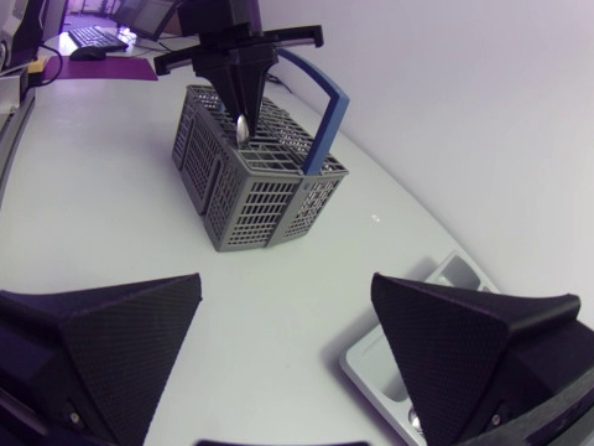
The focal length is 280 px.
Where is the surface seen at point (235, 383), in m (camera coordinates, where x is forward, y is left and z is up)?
(0.215, 0.053, -0.142)

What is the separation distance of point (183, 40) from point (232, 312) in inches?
57.78

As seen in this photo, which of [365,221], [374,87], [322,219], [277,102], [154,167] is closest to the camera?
[154,167]

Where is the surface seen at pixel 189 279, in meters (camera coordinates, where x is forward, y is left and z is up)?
(0.092, 0.037, -0.020)

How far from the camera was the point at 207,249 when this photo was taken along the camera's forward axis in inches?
12.35

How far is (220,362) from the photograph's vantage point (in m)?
0.22

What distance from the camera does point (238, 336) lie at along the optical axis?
0.25 meters

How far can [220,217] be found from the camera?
30.3cm

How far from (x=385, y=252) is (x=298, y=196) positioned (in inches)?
9.54

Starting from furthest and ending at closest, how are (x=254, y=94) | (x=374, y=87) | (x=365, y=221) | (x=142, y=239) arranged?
(x=374, y=87)
(x=365, y=221)
(x=142, y=239)
(x=254, y=94)

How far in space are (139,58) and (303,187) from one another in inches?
33.21

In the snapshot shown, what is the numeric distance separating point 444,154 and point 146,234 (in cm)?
71.5

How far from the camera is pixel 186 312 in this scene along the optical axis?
8.7cm

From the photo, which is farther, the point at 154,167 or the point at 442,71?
the point at 442,71

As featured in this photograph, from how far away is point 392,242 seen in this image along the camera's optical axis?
1.671ft

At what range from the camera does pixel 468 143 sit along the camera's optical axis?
615mm

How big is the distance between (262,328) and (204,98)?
293 millimetres

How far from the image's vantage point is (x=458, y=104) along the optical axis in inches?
24.03

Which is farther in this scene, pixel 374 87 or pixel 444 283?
pixel 374 87

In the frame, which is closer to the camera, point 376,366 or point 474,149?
point 376,366

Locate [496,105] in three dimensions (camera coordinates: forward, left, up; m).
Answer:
(0.533, -0.509, 0.287)

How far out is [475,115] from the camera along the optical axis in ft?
1.91

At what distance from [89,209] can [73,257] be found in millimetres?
72
